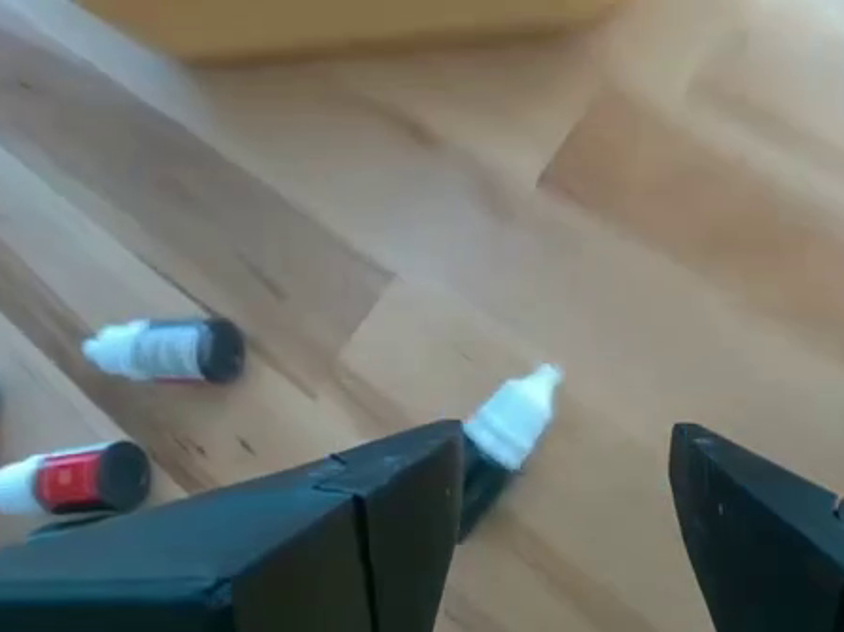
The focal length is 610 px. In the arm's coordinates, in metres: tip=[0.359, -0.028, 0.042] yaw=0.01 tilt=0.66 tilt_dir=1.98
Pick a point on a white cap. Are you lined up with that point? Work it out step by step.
White cap: at (509, 421)
Where the gripper would land, going straight down: (615, 460)
Gap right in the picture: about -0.026 m
Gap up in the picture: about 0.010 m
Picture right, in the arm's axes = (cos(yaw), sin(yaw)) = (cos(0.01), sin(0.01)) = (1.000, 0.010)
Picture up, in the arm's axes = (-sin(yaw), cos(yaw)) = (-0.010, 1.000)
Move = gap right * picture right + gap up * picture up = -0.026 * (1.000, 0.010) + 0.010 * (-0.010, 1.000) = (-0.026, 0.010) m
Target = tip + move = (0.359, -0.028) + (-0.026, 0.010) = (0.333, -0.018) m
Distance to move = sqrt((-0.026)^2 + 0.010^2) = 0.028 m
Lined up (within 0.02 m)? 0.028 >= 0.02, so no
